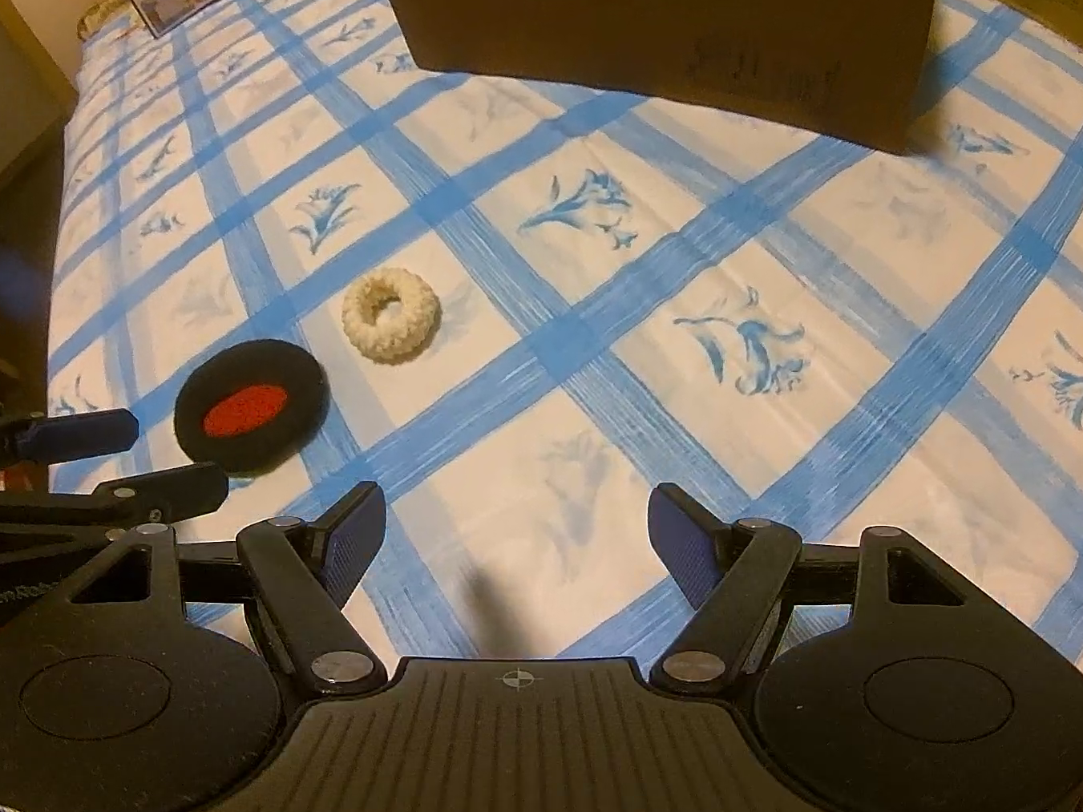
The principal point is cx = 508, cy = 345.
What would the coordinates of the cream knitted scrunchie be in the camera's reference frame (x right, y down, z forward), in centimeters? -> (-5.2, -0.6, 26.3)
